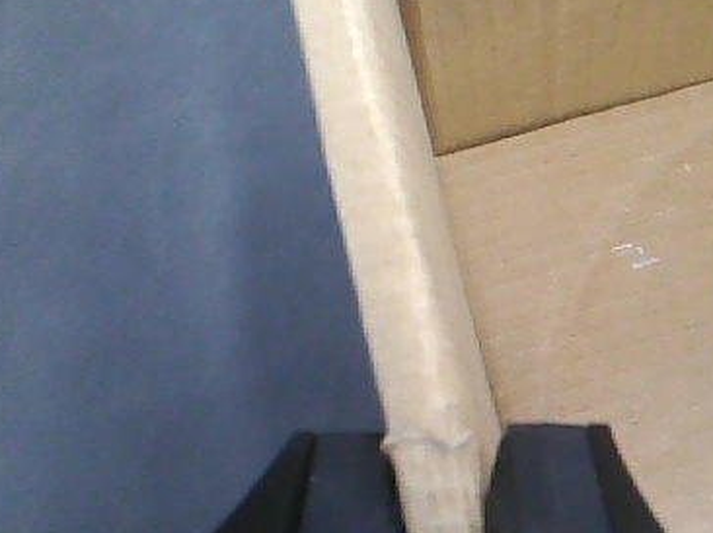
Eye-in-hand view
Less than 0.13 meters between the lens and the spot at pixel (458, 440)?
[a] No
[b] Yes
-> b
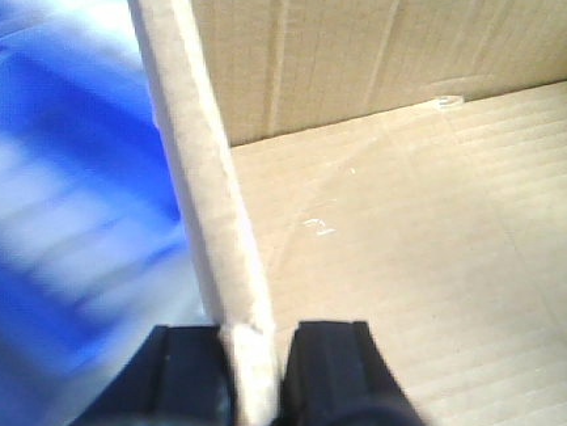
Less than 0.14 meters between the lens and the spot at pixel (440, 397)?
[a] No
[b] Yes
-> a
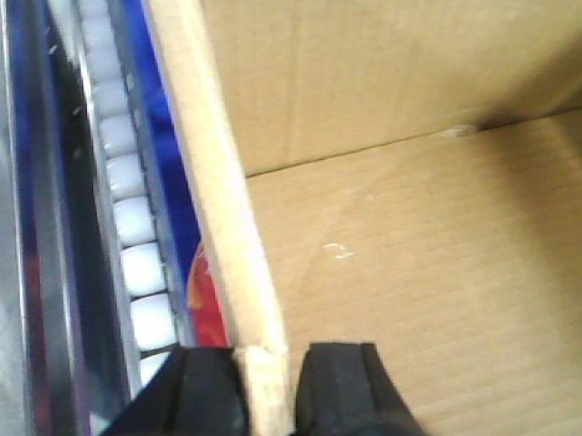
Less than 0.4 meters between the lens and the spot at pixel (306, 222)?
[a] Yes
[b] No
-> a
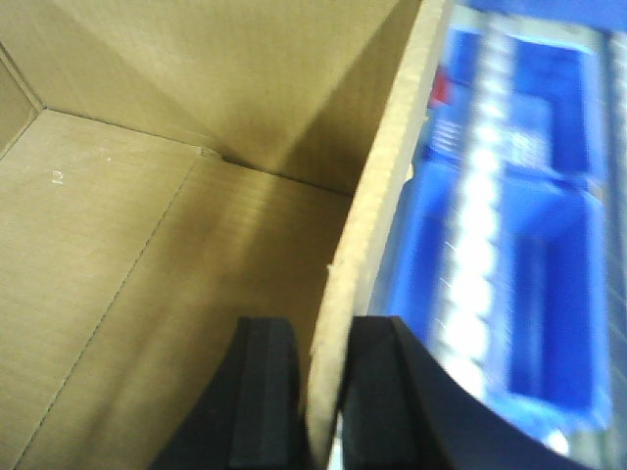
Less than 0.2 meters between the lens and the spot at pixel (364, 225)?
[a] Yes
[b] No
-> a
